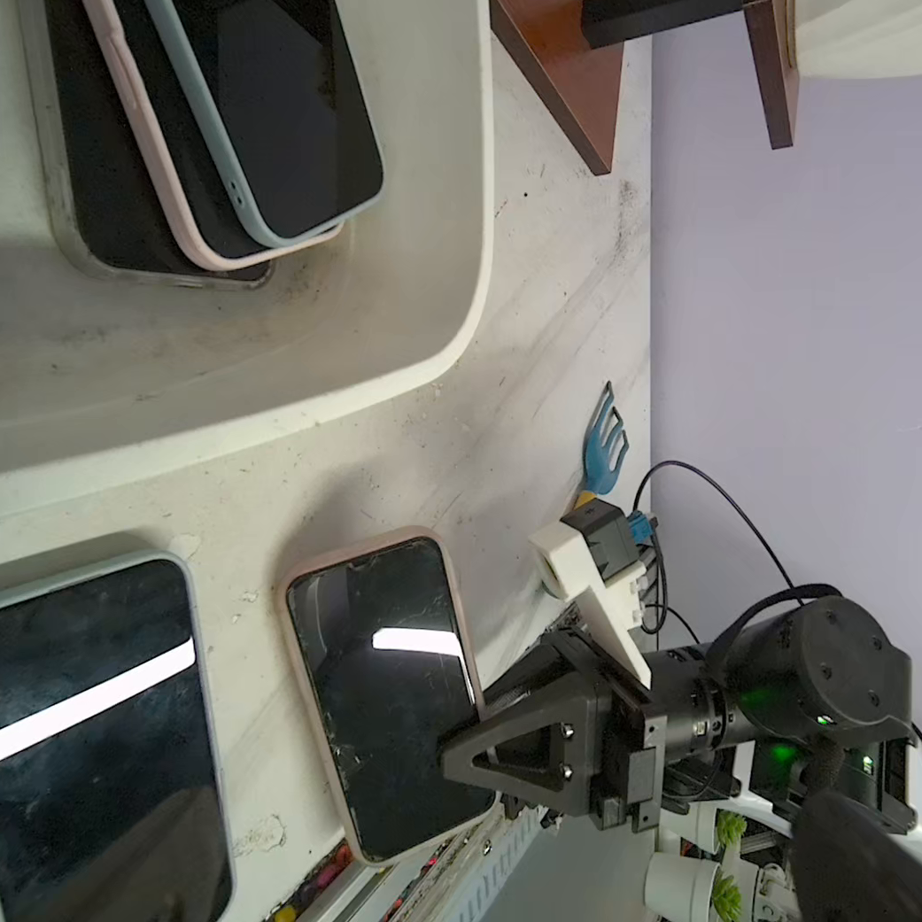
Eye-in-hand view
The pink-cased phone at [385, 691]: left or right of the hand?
left

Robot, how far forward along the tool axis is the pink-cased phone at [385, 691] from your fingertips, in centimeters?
14.8

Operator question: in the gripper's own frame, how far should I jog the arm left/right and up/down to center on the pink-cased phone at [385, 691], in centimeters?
left by 6.1, then down by 11.8

